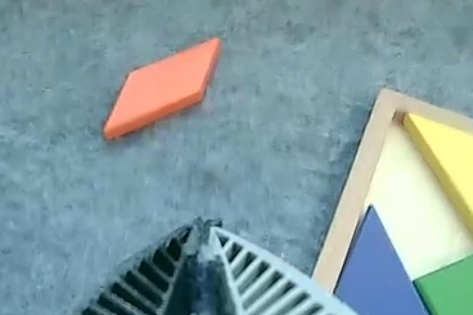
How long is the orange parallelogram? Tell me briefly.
Around 57 millimeters, longest side.
